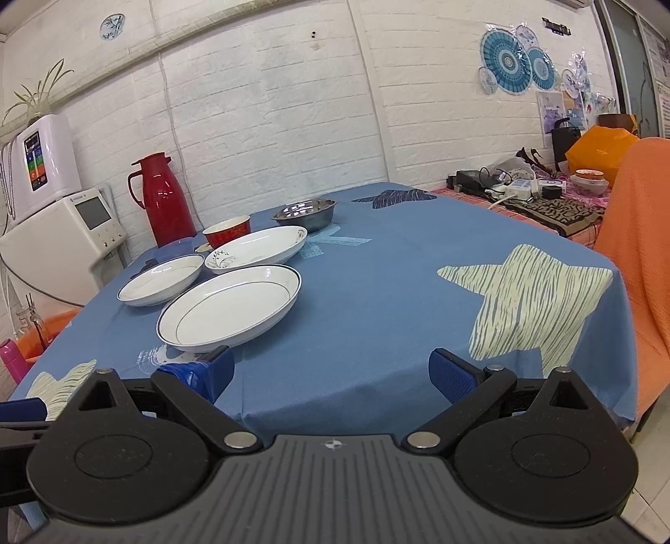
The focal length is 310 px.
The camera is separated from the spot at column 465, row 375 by 3.9 inches.
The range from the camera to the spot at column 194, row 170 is 36.2 inches.
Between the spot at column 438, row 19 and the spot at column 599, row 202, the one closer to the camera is the spot at column 599, row 202.
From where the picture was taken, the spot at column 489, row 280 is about 12.4 inches away.
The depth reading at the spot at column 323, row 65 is 34.7 inches.
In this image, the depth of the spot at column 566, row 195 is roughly 30.7 inches.
